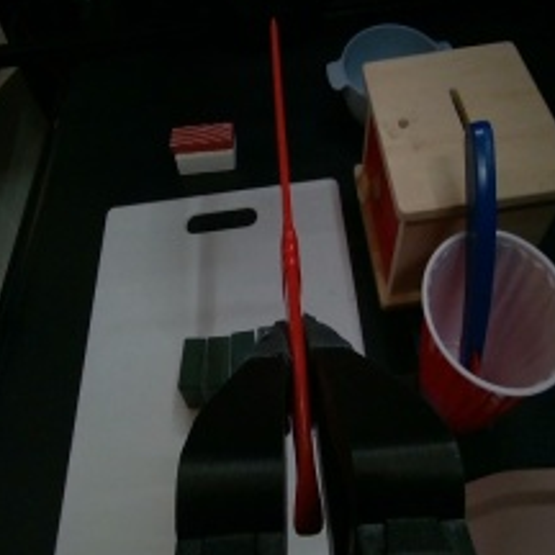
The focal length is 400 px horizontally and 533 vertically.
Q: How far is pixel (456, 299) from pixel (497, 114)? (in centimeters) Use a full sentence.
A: A straight line from pixel (456, 299) to pixel (497, 114) would be 12.8 cm long.
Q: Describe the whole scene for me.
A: A dark gripper is holding a long, thin red object over a white cutting board on a dark surface, with a row of dark green blocks on the board. To the right are a red cup with a blue-handled item in it, a wooden box with a slot in the top, and a light blue bowl behind the box. A small red and white block sits beyond the board's far edge.
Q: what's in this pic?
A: A wrist-camera view of a gripper holding a thin red object above a white cutting board, with a cup, a wooden box, a bowl and some blocks around it.
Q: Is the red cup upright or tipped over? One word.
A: Upright
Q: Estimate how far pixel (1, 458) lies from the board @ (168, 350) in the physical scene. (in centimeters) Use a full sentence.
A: The direct distance between the board @ (168, 350) and pixel (1, 458) works out to 16.2 cm.
